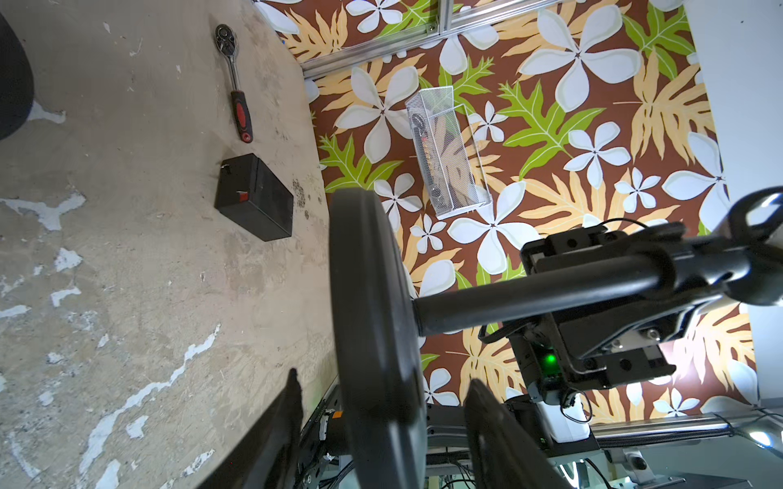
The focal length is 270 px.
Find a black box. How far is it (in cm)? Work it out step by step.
Pixel: (254, 199)
Opposite edges: (239, 225), (273, 173)
Size in the image = √((273 - 239)² + (225 - 173)²) = 62 px
Physical size ≈ 7.9 cm
Depth = focal length × physical size / size in the image = 270 × 7.9 / 62 = 34.4 cm
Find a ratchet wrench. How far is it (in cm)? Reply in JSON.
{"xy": [224, 34], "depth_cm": 38.3}
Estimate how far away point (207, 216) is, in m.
0.32
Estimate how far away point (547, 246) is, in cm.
21.9
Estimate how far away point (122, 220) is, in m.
0.23
